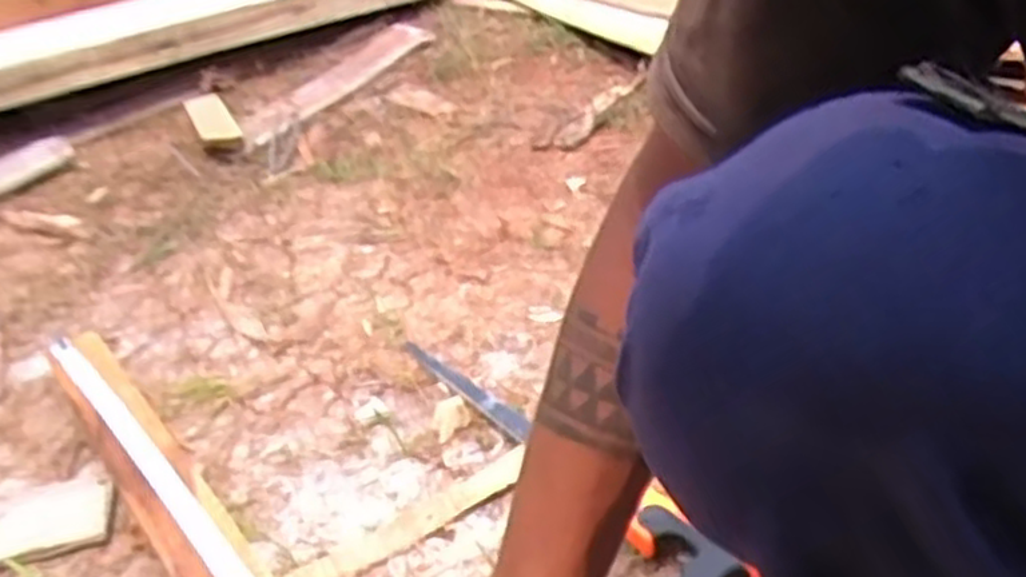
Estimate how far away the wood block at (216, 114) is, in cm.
154.8
